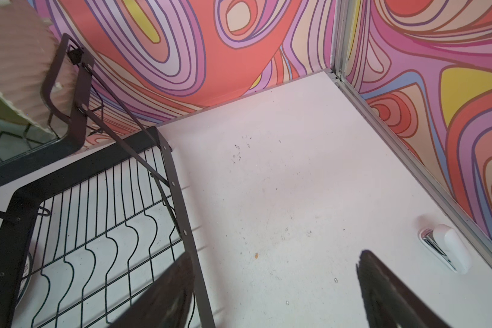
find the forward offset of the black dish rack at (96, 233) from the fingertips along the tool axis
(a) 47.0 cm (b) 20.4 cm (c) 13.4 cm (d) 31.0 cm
(b)
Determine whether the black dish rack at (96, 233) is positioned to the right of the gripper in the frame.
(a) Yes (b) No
(b)
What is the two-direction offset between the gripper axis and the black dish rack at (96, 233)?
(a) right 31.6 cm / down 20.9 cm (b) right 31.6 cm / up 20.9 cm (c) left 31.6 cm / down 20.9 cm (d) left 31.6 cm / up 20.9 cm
(c)
